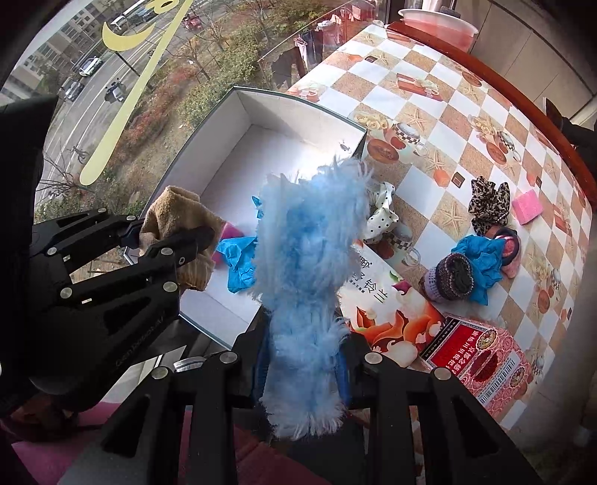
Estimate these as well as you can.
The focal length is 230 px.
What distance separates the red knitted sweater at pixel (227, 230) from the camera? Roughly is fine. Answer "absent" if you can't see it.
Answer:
absent
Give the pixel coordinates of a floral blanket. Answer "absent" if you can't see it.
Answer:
absent
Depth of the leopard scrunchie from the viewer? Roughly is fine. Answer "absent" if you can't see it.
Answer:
It's 260 mm away.
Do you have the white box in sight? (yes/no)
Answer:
Yes.
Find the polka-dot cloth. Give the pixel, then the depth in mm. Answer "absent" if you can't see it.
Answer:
(382, 214), 245 mm
